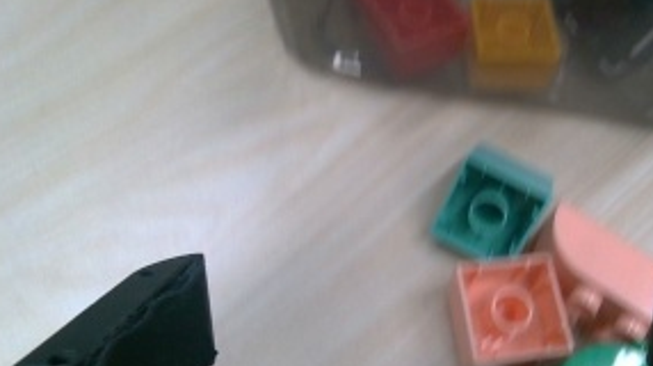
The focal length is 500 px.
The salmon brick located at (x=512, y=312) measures 3.5 cm across.
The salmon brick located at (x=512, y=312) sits 16.0 cm from the camera.
